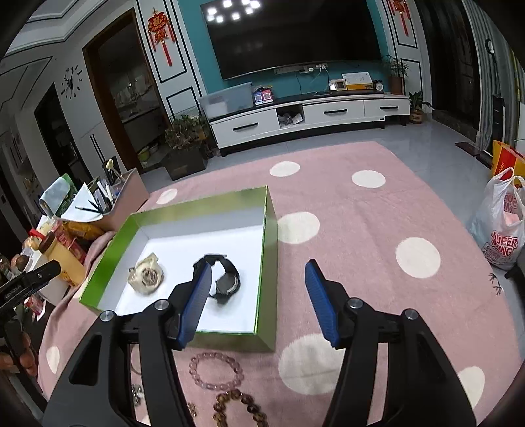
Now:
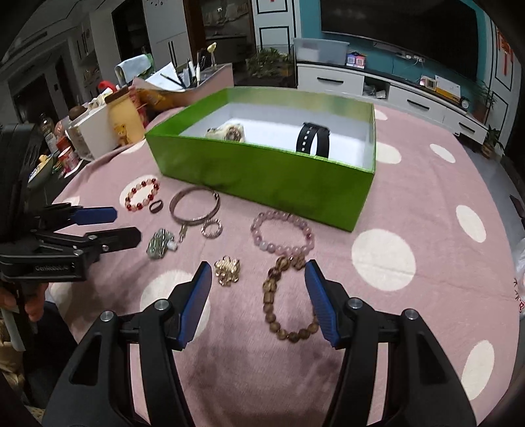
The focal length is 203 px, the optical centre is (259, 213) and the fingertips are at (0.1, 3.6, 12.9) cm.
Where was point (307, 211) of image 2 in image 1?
[231, 345]
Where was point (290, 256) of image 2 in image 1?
[225, 392]
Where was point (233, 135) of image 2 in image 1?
[149, 275]
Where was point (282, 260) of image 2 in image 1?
[219, 398]
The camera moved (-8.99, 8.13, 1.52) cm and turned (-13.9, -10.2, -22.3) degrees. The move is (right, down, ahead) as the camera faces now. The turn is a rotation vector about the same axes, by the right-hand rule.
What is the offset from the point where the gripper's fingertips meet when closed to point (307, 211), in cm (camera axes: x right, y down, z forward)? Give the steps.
In image 1: (231, 345)
Lens distortion: too large to triangulate
Depth by eye: about 19.4 cm
Right of the camera = (x - centre x) * depth / focal length = (307 - 259) * 19.4 / 203 = 4.6 cm
Down from the camera = (y - centre y) * depth / focal length = (211 - 213) * 19.4 / 203 = -0.2 cm
From the fingertips = (right, down, depth) - fingertips = (4.6, -0.2, 19.4) - (0.1, 3.6, 12.9) = (4.5, -3.8, 6.5) cm
If I closed now, would that point be between the fingertips? no
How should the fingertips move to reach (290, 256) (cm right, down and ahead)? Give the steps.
In image 1: (225, 392)
Lens distortion: too large to triangulate
Depth by eye: about 17.4 cm
Right of the camera = (x - centre x) * depth / focal length = (290 - 259) * 17.4 / 203 = 2.7 cm
Down from the camera = (y - centre y) * depth / focal length = (256 - 213) * 17.4 / 203 = 3.7 cm
From the fingertips = (right, down, depth) - fingertips = (2.7, 3.7, 17.4) - (0.1, 3.6, 12.9) = (2.6, 0.1, 4.5) cm
If I closed now, would that point be between the fingertips? no
